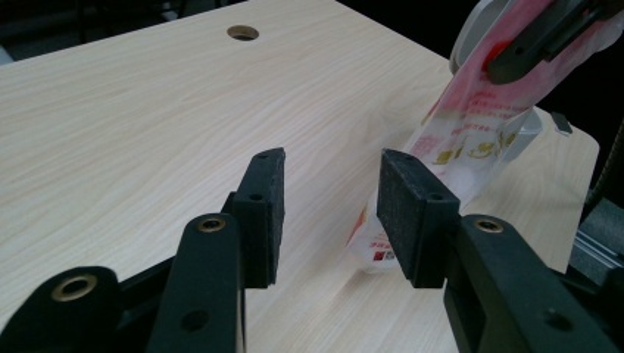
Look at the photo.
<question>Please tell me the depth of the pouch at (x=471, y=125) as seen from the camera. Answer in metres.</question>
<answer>0.16 metres</answer>
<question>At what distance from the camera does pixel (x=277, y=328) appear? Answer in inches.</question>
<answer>9 inches</answer>
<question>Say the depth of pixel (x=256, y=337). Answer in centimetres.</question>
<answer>23 centimetres</answer>
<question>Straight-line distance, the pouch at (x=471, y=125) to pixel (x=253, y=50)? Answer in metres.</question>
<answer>0.39 metres</answer>
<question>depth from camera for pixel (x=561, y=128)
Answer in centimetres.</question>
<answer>48 centimetres</answer>
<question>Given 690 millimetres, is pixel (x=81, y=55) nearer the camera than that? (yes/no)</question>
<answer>yes</answer>
